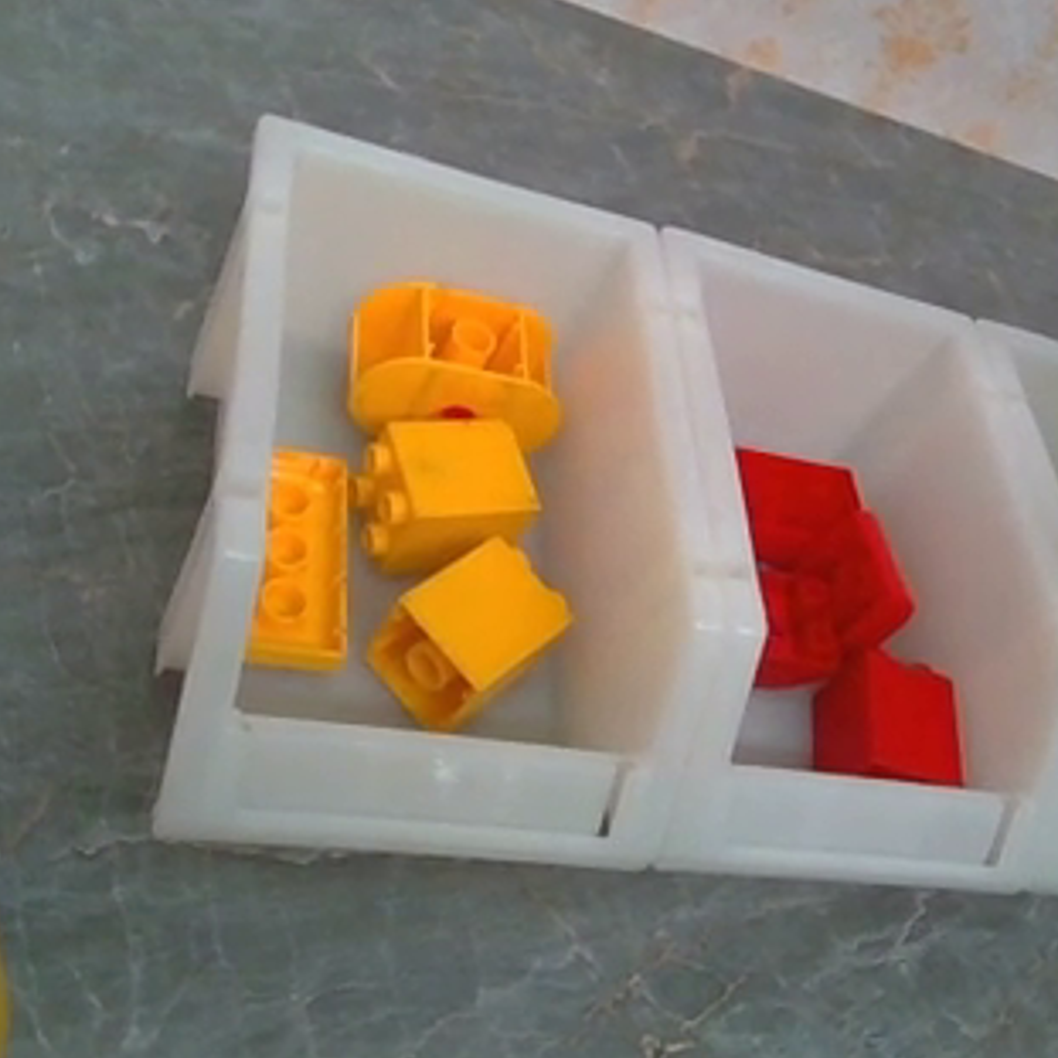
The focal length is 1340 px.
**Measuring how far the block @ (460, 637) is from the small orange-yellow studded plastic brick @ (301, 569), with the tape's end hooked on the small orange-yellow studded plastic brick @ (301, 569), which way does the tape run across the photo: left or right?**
Right

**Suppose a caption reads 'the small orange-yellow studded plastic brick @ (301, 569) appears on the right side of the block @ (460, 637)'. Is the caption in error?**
Yes

